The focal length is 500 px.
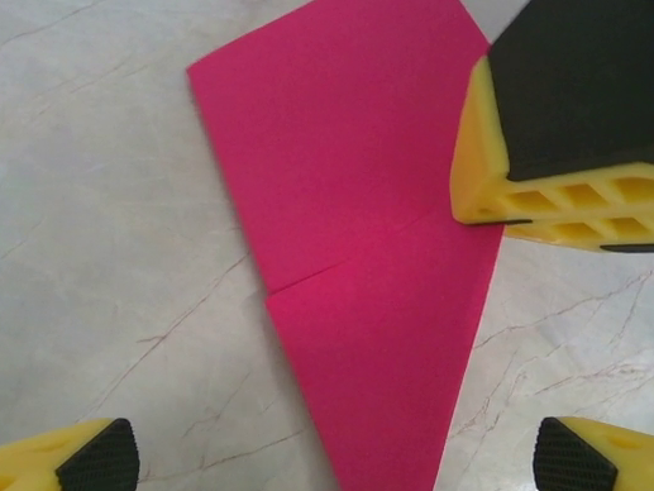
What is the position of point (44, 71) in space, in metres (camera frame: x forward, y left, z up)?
(0.182, 0.103, 0.064)

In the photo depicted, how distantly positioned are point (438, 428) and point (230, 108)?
13.5 centimetres

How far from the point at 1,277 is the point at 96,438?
9.3 centimetres

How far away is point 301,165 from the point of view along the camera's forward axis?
7.11 inches

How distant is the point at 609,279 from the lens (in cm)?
20.1

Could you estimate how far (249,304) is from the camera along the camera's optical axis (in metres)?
0.162

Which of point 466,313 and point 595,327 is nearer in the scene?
point 466,313

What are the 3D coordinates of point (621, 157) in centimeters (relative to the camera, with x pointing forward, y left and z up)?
(8.3, -5.0, 1.5)

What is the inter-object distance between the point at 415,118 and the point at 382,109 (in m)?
0.013

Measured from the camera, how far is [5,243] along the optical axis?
15.3 cm

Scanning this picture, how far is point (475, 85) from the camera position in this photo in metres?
0.116

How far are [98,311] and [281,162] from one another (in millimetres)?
80

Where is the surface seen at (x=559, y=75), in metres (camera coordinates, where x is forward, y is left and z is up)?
(0.096, -0.045, 0.033)

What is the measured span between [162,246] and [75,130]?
5.4 centimetres

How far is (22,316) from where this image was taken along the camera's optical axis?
14.5 cm

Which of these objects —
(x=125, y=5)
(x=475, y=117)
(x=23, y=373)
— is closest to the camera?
(x=475, y=117)

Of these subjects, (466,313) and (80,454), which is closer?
(80,454)

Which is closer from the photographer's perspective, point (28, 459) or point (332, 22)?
point (28, 459)

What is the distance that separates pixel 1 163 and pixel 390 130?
13.1cm

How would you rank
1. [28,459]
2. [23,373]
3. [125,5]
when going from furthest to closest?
[125,5], [23,373], [28,459]

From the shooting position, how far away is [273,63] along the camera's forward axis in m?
0.198

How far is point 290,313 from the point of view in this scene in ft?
0.523

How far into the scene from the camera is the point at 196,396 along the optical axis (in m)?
0.146
